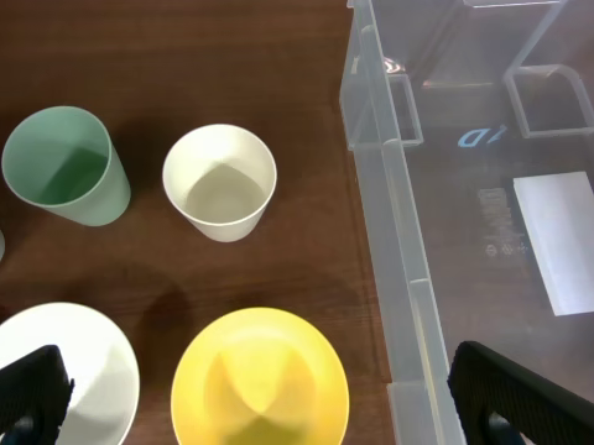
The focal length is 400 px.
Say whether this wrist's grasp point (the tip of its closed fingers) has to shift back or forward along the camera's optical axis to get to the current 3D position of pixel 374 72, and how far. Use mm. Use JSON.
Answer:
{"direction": "forward", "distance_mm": 168}

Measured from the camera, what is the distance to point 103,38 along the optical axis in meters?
0.395

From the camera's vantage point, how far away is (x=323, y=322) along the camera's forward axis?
1.089 ft

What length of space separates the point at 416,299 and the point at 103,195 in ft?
0.724

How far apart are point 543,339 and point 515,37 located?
0.260 metres

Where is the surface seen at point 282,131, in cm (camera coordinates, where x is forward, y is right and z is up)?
(38.2, -1.5, 8.6)

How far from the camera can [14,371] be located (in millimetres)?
73

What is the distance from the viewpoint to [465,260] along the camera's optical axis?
1.176 feet

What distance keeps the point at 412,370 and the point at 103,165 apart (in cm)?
29.2

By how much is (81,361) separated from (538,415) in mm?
316

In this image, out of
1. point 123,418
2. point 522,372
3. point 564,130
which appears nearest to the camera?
point 522,372

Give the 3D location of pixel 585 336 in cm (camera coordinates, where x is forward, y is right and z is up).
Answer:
(34.8, 23.6, -9.4)

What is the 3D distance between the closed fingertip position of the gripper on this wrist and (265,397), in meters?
0.236

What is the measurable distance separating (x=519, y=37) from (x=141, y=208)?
365 millimetres

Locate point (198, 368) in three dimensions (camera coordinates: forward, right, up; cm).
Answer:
(29.0, -7.3, -10.8)

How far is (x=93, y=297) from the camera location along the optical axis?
0.318m

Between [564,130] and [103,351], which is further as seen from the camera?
[564,130]

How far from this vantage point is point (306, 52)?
41.2 cm

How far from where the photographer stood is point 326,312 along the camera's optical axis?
33.5cm

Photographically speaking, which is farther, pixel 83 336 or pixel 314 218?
pixel 314 218

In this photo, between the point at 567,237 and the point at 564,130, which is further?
the point at 564,130

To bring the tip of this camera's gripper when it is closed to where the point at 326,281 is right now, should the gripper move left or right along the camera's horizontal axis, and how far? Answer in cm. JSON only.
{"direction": "right", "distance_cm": 3.2}

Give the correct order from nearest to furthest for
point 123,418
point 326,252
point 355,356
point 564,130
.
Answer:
1. point 123,418
2. point 355,356
3. point 326,252
4. point 564,130

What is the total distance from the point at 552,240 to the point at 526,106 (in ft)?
0.447

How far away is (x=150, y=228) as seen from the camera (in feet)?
1.117

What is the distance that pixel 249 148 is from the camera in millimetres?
300

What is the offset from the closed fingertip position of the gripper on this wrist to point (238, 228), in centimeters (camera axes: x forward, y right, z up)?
(19.1, -3.4, 3.0)
